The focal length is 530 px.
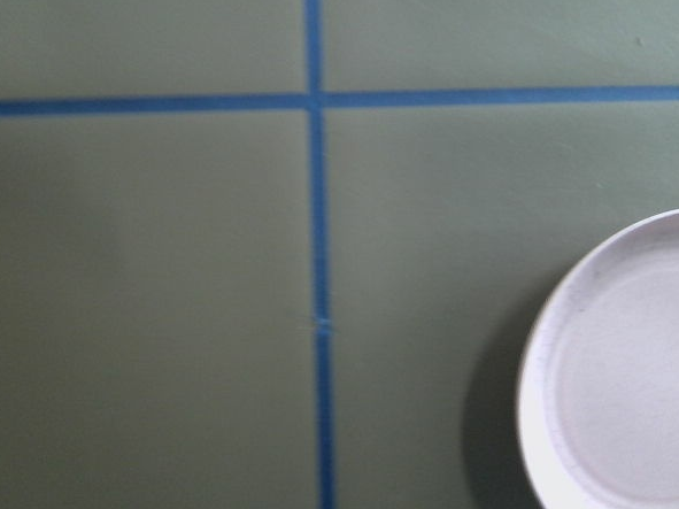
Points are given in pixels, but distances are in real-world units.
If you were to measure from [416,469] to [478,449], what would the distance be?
0.136ft

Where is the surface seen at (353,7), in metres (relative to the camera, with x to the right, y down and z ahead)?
(0.008, -0.149, 0.322)

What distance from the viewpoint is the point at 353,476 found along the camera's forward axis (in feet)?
1.081

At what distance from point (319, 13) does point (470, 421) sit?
0.267 metres

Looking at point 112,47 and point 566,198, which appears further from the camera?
point 566,198

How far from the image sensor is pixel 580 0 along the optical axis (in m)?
0.333

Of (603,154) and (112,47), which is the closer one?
(112,47)

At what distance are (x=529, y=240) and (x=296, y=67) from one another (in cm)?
17.8

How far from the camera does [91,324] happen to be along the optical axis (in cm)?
31.4

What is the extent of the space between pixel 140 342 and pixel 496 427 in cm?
22.6

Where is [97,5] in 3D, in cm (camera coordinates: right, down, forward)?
(-14.0, -14.4, 30.9)

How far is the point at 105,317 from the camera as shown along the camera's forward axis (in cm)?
31.4

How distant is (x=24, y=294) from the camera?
0.310 meters

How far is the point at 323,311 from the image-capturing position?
0.325 meters

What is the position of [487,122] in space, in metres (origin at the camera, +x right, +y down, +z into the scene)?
(0.092, -0.082, 0.330)

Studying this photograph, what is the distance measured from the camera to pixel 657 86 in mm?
339

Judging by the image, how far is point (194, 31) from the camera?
314mm

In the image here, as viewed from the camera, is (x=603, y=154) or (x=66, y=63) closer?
(x=66, y=63)

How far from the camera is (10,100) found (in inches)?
12.07

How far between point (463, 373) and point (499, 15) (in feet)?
0.733

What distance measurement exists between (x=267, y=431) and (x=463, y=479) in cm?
12.8
